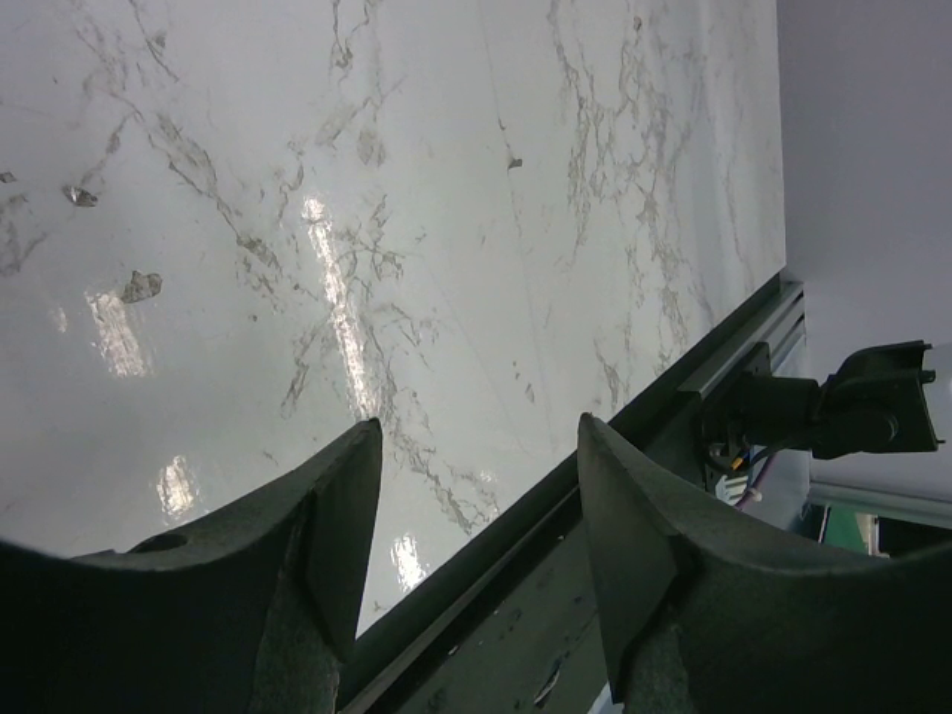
If you want to line up with the marble, is it a left or a right move? Left.
What is the depth gap between the gripper fingertips and the marble, along the approach direction only? 7.1 cm.
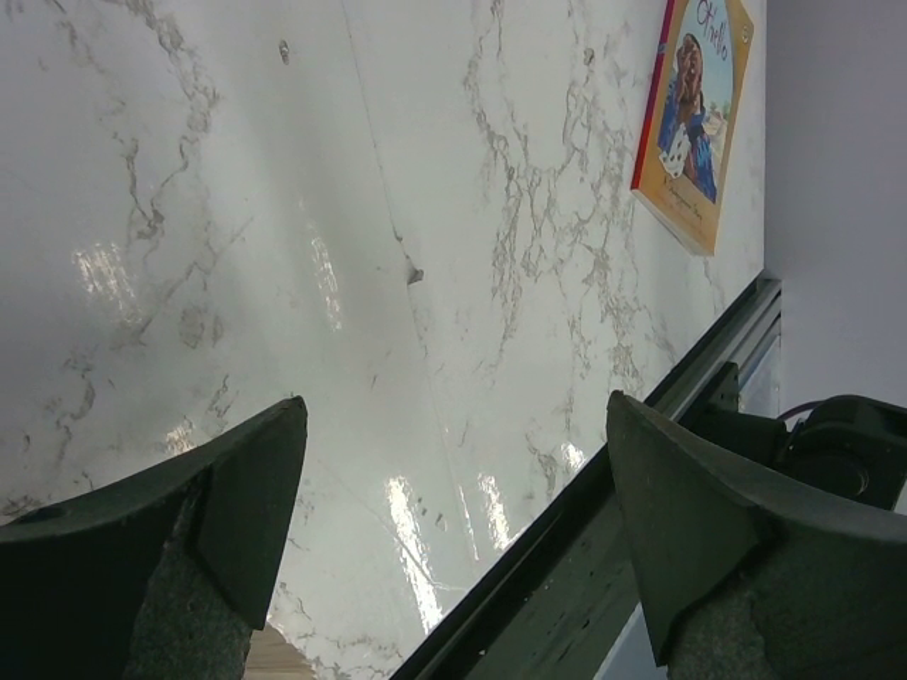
If you want to line up with the Kate DiCamillo book, is it a left or a right move? Right.
What is the depth gap between the gripper fingertips and the Kate DiCamillo book, along the approach direction only? 34.2 cm.
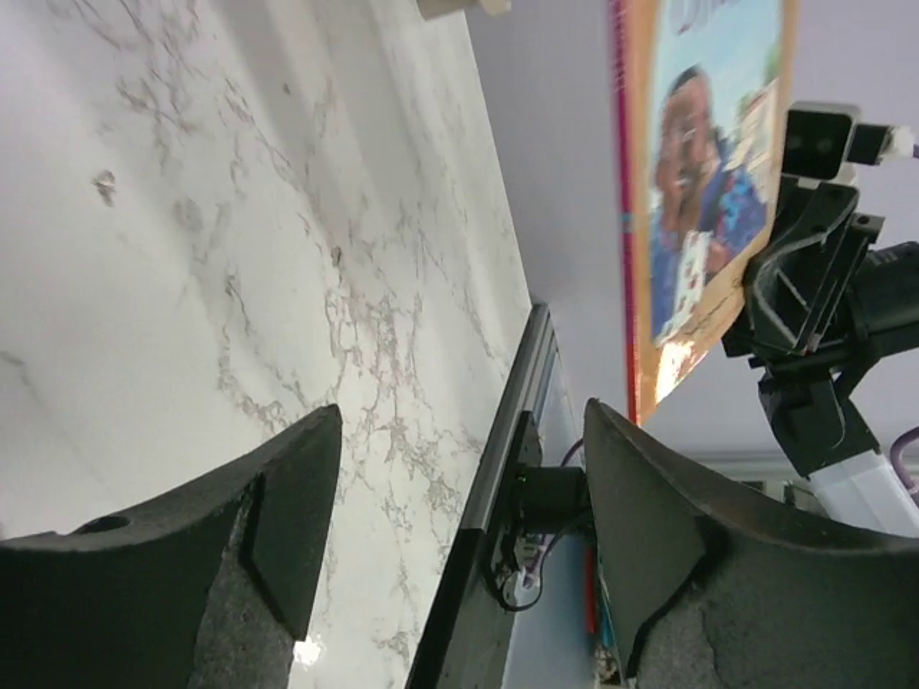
If you want to line up with the Kate DiCamillo book, is it a left or a right move? Right.
What is the depth gap between the gripper fingertips and the marble, along the approach direction only? 10.8 cm.
